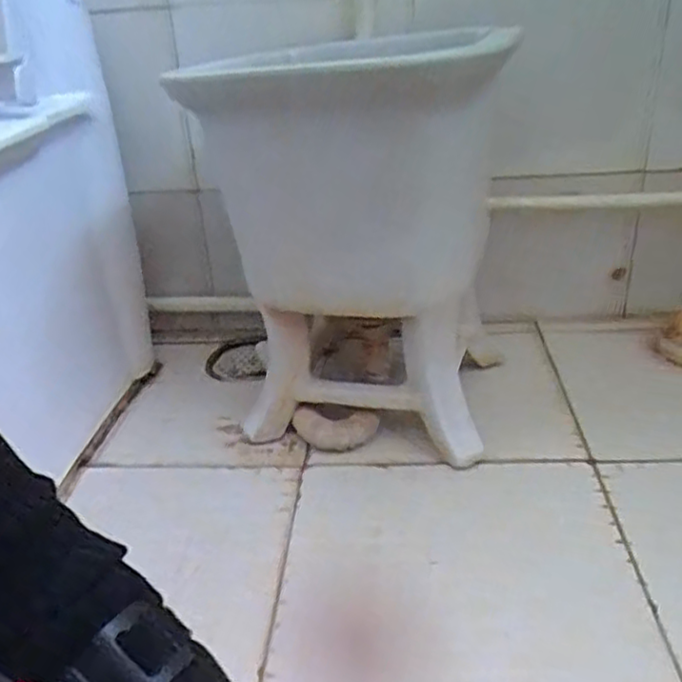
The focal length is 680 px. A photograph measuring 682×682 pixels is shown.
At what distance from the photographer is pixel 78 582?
0.28 meters

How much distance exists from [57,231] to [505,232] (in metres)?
0.60

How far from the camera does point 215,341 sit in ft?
3.55

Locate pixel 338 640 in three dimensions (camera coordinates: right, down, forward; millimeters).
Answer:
(-2, 254, 579)

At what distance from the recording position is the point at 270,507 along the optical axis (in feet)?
2.37

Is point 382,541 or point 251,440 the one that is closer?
point 382,541

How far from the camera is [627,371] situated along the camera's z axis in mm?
956

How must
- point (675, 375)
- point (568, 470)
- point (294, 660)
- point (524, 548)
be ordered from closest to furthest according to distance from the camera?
point (294, 660)
point (524, 548)
point (568, 470)
point (675, 375)

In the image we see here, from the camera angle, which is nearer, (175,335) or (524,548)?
(524,548)

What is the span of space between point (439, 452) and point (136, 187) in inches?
25.94

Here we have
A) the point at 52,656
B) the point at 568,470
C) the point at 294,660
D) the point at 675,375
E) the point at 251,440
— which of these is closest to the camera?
the point at 52,656

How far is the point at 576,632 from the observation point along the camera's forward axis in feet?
1.85

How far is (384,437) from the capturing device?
803mm

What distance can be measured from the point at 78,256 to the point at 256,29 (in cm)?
36.7

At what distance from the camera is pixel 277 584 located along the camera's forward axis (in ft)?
2.08

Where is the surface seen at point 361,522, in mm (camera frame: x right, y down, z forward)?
(21, 189, 712)

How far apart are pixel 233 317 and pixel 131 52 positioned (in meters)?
0.42

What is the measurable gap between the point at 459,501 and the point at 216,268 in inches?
22.01

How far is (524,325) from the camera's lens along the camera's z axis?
3.370 ft

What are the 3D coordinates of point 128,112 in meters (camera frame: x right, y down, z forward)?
(-0.331, -0.355, 1.060)

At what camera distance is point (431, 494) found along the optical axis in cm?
75.0

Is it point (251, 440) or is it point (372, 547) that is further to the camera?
point (251, 440)

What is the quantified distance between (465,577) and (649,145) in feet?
1.93
